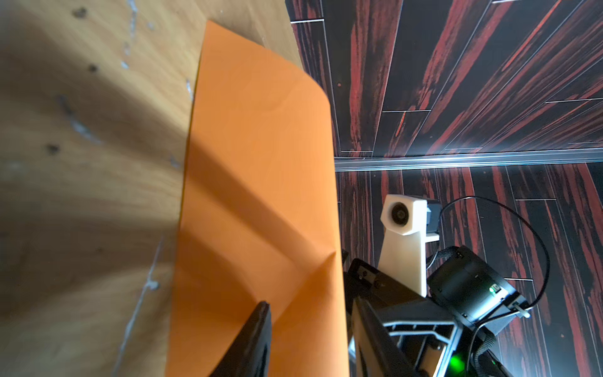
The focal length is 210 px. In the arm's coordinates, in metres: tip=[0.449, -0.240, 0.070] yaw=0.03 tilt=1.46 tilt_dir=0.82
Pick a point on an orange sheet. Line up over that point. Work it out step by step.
Orange sheet: pixel (258, 237)
Where the gripper would land: (282, 309)
Error right in the picture ≈ -0.005 m
Error up in the picture ≈ 0.030 m
Picture right, in the arm's axes = (cos(yaw), sin(yaw)) = (cos(0.03), sin(0.03)) = (1.000, 0.030)
Picture up, in the arm's axes = (-sin(yaw), cos(yaw)) = (-0.030, 1.000)
Move = error right × picture right + error up × picture up = -0.005 × (1.000, 0.030) + 0.030 × (-0.030, 1.000) = (-0.006, 0.030) m
Goal = tip + move = (0.449, -0.240) + (-0.006, 0.030) = (0.443, -0.210) m
Length of the move = √((-0.006)² + 0.030²) = 0.031 m
Lined up before the move (within 0.02 m)? 0.031 ≥ 0.02, so no
